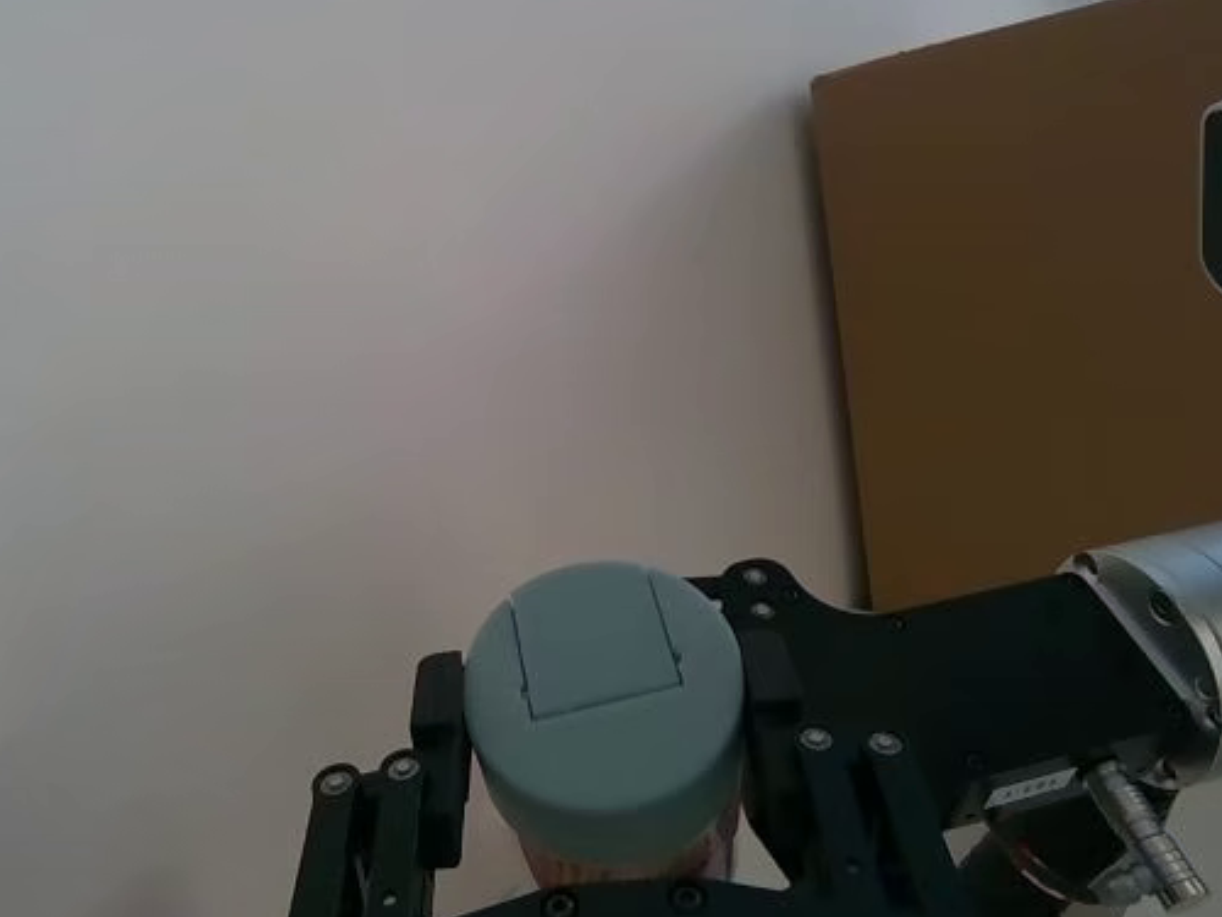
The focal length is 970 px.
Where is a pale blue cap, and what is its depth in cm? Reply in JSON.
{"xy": [604, 678], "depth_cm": 17.7}
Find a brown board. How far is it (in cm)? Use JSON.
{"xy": [1052, 372], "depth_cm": 77.5}
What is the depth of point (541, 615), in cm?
18.6
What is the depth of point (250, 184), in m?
0.510
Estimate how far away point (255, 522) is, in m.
0.509
